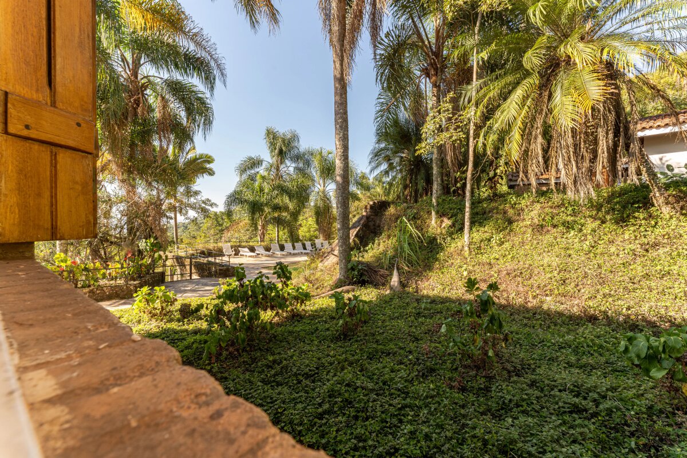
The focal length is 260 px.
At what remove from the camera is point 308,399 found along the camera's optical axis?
2377 millimetres

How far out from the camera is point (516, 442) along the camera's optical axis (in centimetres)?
185

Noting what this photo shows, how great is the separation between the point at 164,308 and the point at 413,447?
182 inches

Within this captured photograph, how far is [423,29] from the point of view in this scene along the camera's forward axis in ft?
24.9

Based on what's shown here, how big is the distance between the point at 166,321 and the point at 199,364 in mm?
2049

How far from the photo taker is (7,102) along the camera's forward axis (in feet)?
4.54

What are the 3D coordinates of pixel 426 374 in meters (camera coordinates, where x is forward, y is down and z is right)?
(2.75, 1.51, 0.86)

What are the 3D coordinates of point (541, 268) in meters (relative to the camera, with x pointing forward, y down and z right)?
(5.68, 0.85, 4.25)

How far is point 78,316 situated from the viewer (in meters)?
0.83

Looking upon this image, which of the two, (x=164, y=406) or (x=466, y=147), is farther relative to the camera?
(x=466, y=147)

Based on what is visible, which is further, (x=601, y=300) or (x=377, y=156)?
(x=377, y=156)

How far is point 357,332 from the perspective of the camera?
3.78m

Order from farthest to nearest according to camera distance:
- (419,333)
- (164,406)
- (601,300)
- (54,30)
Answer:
(601,300) > (419,333) > (54,30) > (164,406)

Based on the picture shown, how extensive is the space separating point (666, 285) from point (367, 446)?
599 centimetres

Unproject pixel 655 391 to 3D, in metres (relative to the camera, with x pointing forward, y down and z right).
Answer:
(2.37, 1.46, 2.80)

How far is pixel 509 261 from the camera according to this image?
20.4 ft

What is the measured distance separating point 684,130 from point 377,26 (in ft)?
26.6

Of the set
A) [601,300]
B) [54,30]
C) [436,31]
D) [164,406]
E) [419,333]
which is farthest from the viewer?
[436,31]

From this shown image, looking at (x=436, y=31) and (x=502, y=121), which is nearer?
(x=502, y=121)

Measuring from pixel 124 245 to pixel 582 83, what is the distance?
12.1m

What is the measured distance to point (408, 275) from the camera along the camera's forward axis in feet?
22.2

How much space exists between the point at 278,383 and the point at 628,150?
8945mm

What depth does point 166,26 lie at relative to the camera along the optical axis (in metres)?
7.29
